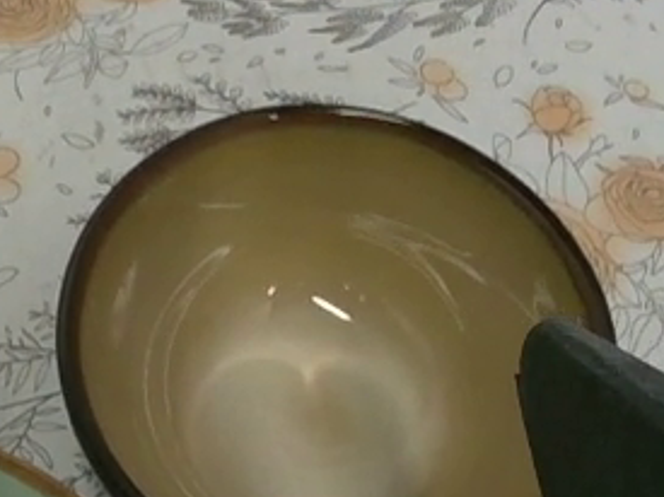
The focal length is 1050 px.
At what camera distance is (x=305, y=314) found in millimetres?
256

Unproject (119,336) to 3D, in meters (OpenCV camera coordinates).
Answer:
(-0.045, 0.018, 0.215)

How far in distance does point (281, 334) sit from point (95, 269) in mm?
61

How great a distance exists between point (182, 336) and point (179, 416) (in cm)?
1.9

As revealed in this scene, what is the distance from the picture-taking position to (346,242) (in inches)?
9.59

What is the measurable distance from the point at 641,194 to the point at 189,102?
0.14m

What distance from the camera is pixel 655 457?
10.7cm

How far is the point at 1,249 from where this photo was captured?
0.908 ft

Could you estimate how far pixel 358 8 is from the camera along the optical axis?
13.57 inches

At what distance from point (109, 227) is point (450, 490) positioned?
91 mm

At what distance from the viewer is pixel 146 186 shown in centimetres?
22.1

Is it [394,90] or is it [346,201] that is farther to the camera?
[394,90]

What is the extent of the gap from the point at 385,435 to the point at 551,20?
0.555 ft

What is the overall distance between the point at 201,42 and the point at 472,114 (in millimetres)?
87

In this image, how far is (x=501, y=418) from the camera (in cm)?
22.1

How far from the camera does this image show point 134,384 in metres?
0.22

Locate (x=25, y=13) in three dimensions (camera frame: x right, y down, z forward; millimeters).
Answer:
(-99, -75, 324)

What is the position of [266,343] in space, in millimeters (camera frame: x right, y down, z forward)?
(-17, 23, 257)

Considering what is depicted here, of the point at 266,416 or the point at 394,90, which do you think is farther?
the point at 394,90

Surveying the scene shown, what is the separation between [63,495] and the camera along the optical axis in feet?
0.59

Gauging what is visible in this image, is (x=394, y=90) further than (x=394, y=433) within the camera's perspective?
Yes
